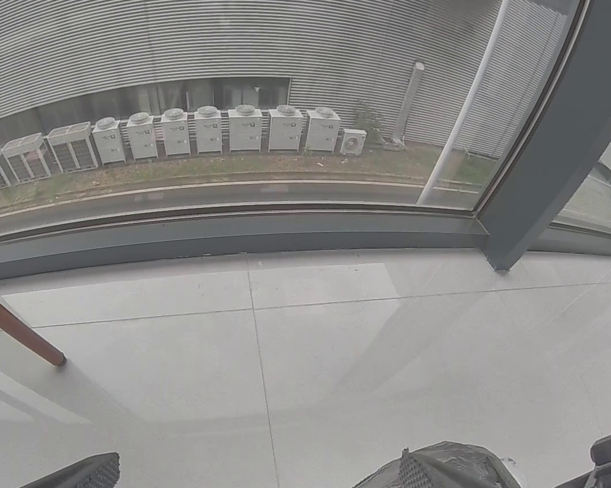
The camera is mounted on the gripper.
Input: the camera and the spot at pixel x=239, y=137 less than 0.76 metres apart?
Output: Yep
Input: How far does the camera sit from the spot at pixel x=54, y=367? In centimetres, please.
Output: 36.1 centimetres.
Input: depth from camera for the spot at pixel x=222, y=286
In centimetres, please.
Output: 54.4 centimetres or so.
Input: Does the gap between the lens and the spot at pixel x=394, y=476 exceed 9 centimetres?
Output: Yep
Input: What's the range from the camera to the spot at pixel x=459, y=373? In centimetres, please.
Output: 50.9 centimetres, roughly.
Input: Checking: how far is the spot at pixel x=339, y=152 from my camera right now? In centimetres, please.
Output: It's 59.0 centimetres away.
